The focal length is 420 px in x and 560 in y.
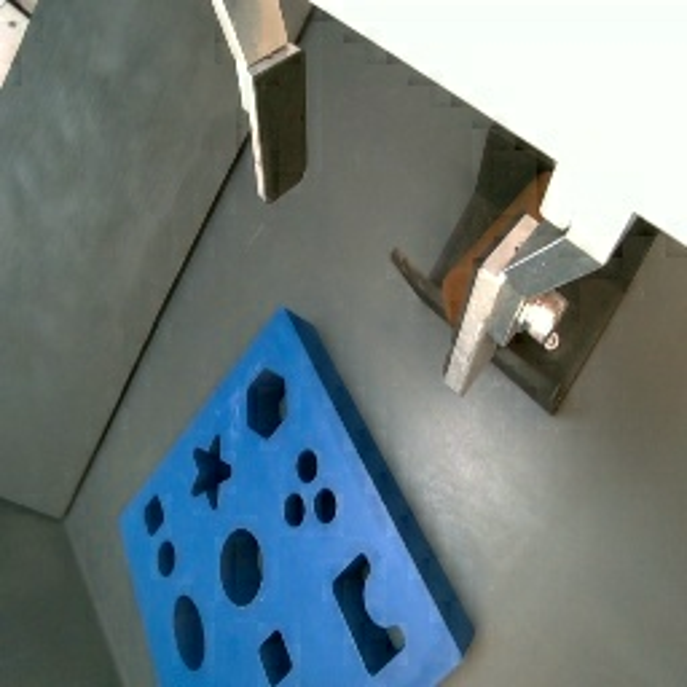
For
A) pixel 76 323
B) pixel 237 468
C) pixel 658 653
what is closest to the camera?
pixel 658 653

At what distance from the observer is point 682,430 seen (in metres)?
0.256

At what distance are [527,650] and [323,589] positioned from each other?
5.45 inches

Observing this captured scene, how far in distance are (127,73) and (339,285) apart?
0.899 ft

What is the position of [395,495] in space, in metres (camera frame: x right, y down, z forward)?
(0.045, 0.083, 0.312)

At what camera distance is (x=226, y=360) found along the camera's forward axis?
0.432 metres

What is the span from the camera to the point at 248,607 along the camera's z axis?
31.8cm

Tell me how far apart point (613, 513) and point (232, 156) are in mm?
424

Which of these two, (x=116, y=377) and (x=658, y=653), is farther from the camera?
(x=116, y=377)

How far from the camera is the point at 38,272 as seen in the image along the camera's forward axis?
17.47 inches

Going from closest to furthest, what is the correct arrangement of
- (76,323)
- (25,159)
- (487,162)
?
(487,162) < (25,159) < (76,323)

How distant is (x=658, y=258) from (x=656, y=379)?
61mm

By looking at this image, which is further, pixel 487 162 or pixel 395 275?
pixel 395 275

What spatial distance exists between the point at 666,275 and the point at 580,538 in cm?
14.1

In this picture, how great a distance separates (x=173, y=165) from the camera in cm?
45.1

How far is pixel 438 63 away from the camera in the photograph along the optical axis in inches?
3.22

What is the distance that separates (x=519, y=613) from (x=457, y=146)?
0.273 meters

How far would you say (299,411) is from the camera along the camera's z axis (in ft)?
1.066

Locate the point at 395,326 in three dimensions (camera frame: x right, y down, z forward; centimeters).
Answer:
(5.1, -1.3, 35.4)

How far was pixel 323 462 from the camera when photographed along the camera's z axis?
309 millimetres

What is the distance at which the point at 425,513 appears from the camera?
0.319 m

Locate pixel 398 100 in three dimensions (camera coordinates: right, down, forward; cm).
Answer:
(5.8, -17.1, 38.7)

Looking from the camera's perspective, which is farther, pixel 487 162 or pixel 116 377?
pixel 116 377
